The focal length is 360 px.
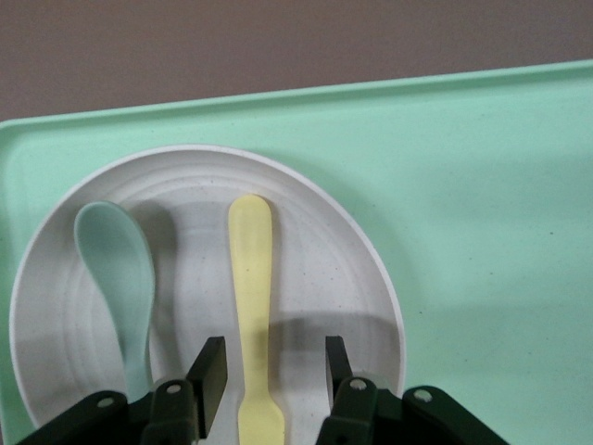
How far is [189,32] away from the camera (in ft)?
0.615

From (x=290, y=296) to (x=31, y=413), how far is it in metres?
0.146

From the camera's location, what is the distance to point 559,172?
17.0cm

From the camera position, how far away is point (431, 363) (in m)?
0.184

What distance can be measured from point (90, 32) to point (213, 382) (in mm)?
193

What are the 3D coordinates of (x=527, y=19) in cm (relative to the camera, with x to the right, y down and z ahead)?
(10.8, -9.7, 16.8)

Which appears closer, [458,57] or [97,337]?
[458,57]

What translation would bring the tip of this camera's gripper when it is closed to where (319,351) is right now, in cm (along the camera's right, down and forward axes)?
(2.2, 0.7, 2.4)

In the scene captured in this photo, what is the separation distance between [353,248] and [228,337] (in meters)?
0.084

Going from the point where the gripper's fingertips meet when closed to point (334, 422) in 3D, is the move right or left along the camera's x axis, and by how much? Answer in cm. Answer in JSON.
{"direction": "right", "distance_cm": 2.0}

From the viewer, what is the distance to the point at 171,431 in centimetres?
8.8

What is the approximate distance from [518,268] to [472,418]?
4.11 inches

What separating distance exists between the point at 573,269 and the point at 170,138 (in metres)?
0.214

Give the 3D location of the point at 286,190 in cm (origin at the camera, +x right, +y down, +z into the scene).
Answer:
(-0.6, -1.6, 17.7)

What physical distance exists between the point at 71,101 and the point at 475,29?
8.49 inches

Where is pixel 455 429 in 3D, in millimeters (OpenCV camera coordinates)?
(41, 53, 92)

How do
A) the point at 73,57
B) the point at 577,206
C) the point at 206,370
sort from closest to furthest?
the point at 206,370
the point at 577,206
the point at 73,57

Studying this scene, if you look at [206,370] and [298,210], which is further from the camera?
[298,210]

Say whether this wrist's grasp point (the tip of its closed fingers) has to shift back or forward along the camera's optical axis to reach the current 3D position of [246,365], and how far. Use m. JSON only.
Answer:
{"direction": "forward", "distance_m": 0.021}

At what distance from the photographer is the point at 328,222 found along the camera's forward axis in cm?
17.4

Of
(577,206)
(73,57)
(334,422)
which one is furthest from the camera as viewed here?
(73,57)

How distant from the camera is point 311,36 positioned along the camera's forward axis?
180mm

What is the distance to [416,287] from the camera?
0.182 meters

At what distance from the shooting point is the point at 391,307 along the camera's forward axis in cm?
16.0

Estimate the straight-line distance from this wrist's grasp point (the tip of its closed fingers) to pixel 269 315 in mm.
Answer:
27

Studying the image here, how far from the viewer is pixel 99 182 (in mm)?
172
